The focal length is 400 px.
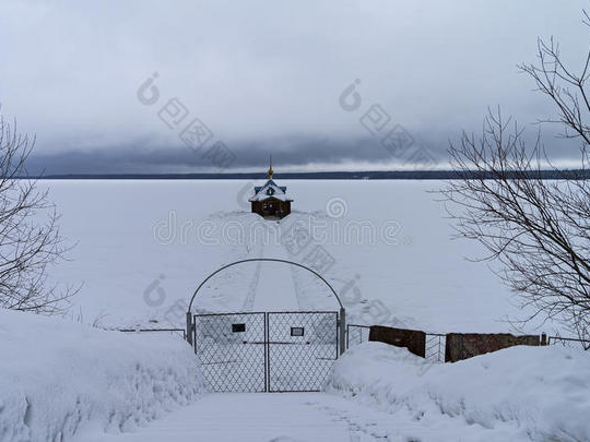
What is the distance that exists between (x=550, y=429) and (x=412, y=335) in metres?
4.97

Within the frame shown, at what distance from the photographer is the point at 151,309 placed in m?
18.5

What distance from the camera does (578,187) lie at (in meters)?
6.22

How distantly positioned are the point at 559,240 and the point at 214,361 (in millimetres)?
9908

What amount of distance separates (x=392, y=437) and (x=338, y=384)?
169 inches

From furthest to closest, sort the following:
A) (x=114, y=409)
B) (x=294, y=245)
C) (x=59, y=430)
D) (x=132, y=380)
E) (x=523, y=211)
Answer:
(x=294, y=245), (x=523, y=211), (x=132, y=380), (x=114, y=409), (x=59, y=430)

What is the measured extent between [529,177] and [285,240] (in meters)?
30.7

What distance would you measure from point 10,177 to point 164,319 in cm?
1028

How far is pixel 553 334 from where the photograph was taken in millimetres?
16299

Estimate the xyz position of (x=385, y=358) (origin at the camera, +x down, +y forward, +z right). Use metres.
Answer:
(2.70, 7.99, 1.76)

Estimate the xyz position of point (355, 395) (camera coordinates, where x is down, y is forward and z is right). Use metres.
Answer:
(3.07, 7.14, 1.06)

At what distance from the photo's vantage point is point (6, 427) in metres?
2.88

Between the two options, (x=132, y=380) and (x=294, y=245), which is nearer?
(x=132, y=380)

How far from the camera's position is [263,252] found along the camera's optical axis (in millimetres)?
30411

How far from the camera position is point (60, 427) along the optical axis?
340cm

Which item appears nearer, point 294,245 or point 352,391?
point 352,391

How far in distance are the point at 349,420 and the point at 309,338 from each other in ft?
31.6

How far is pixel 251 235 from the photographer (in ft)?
131

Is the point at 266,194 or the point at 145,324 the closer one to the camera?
the point at 145,324

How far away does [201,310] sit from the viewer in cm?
1717

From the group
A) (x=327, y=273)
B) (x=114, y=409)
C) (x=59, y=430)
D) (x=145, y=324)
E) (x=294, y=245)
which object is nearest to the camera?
(x=59, y=430)

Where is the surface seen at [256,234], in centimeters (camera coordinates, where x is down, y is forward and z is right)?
(132, 4037, -390)

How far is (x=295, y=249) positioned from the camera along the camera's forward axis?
32.7m
